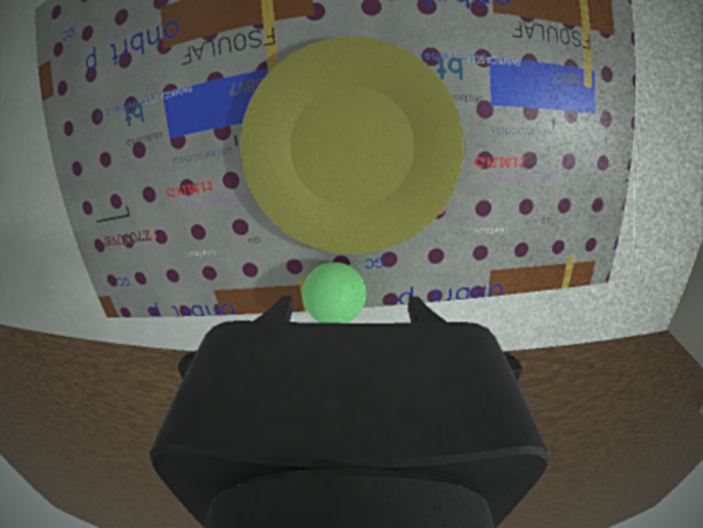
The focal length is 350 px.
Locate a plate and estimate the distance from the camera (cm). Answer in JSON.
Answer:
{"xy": [352, 145], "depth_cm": 27.3}

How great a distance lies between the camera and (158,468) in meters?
0.053

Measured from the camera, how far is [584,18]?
21.2 centimetres

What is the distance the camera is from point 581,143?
267 millimetres

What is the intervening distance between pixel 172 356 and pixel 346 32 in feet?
4.424

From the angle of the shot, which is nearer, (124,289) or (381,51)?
(381,51)

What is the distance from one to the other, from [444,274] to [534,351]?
1.133 meters

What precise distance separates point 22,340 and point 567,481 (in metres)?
3.599

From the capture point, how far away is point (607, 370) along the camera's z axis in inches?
50.82

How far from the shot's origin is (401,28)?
0.759 feet

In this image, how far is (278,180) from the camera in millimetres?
280

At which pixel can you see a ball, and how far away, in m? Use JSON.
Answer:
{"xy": [334, 293], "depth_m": 0.280}

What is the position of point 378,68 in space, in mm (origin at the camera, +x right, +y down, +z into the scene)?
(21, -150, 238)

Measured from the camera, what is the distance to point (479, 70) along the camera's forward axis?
0.803 feet

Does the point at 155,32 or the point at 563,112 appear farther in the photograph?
the point at 563,112

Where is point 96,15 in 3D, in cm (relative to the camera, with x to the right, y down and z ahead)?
(-24.3, -23.7, 20.8)

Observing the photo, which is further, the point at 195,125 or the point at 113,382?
the point at 113,382

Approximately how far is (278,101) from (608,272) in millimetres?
393

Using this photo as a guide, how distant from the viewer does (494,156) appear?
27.8cm
